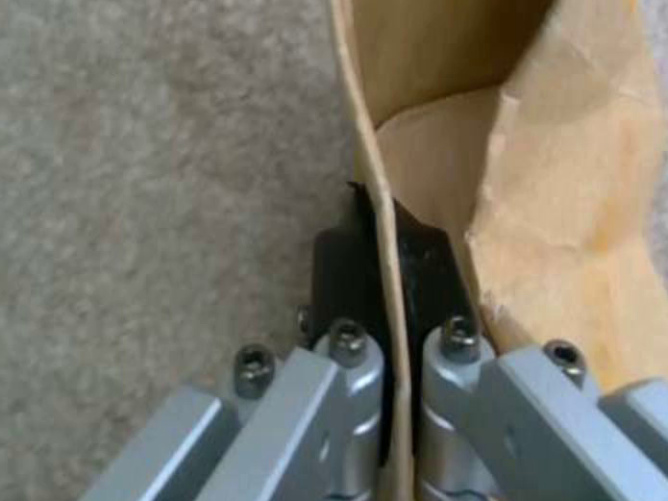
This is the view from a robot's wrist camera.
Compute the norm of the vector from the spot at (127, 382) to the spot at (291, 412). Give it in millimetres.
57 millimeters

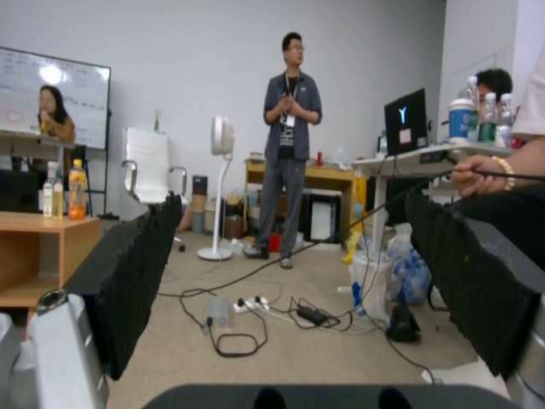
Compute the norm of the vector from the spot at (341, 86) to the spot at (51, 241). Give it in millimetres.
3978 millimeters

